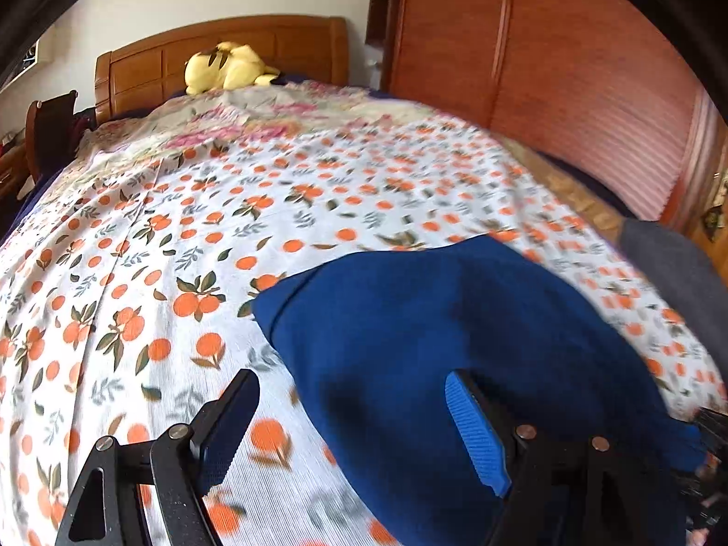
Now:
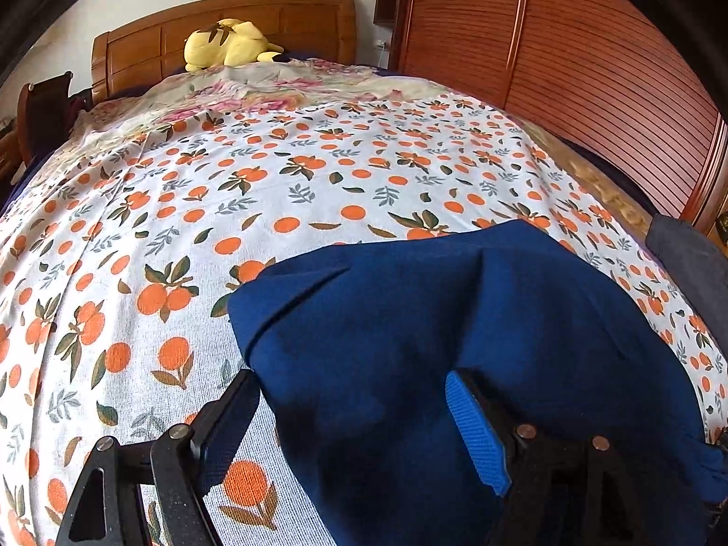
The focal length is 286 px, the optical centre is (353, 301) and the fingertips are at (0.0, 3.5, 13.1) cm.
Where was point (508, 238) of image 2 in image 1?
[474, 250]
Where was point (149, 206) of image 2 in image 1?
[172, 228]
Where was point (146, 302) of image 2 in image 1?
[181, 307]
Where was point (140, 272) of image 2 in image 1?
[172, 283]
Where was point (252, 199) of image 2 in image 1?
[263, 223]
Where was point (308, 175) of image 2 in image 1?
[309, 203]
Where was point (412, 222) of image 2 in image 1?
[395, 241]
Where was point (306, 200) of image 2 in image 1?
[308, 225]
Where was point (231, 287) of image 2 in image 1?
[252, 294]
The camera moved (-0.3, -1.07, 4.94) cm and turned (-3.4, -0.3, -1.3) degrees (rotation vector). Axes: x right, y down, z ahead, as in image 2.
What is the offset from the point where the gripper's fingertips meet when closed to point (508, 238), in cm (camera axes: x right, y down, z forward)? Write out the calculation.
Match in image 1: (474, 250)
Lens distortion: too large to triangulate
Estimated depth: about 17.9 cm
Right of the camera: about 11.0 cm
Down from the camera: about -4.5 cm
From the fingertips = (right, down, depth) - fingertips = (11.0, -4.5, 17.9) - (0.0, 3.5, 13.1) = (11.0, -8.0, 4.8) cm
Between the fingers? no
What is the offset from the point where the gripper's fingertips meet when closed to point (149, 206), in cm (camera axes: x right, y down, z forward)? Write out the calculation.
Match in image 1: (172, 228)
Lens distortion: too large to triangulate
Estimated depth: about 20.6 cm
Right of the camera: about -19.1 cm
Down from the camera: about -8.8 cm
From the fingertips = (right, down, depth) - fingertips = (-19.1, -8.8, 20.6) - (0.0, 3.5, 13.1) = (-19.1, -12.3, 7.5) cm
Between the fingers? no
